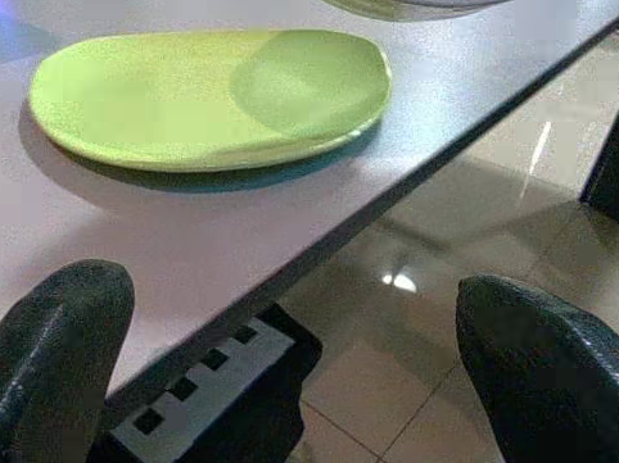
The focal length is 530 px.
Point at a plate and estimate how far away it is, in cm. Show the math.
Pixel: (198, 100)
Edge pixels: (31, 106), (388, 96)
Size in pixels = sqrt((388 - 31)**2 + (106 - 96)**2) = 357 px
Real size ~ 19.8 cm
Depth = focal length * real size / size in pixels = 530 * 19.8 / 357 = 29.4 cm
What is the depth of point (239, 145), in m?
0.268
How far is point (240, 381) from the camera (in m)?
0.718
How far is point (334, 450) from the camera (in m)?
0.901
